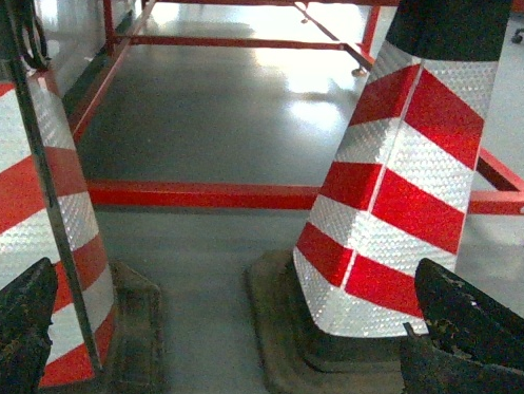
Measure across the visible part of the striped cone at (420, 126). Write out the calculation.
Physical size ≈ 16.3 cm
Edges: (359, 100), (477, 151)
Apparent size = √((477 − 359)² + (151 − 100)²) = 129 px
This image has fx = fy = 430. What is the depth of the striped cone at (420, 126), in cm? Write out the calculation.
Depth = focal length × physical size / apparent size = 430 × 16.3 / 129 = 54.3 cm
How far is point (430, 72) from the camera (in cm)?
50.0
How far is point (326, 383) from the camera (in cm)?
66.7
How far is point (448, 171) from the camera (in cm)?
55.4
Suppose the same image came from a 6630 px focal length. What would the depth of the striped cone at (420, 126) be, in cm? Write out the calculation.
Depth = focal length × physical size / apparent size = 6630 × 16.3 / 129 = 837.7 cm
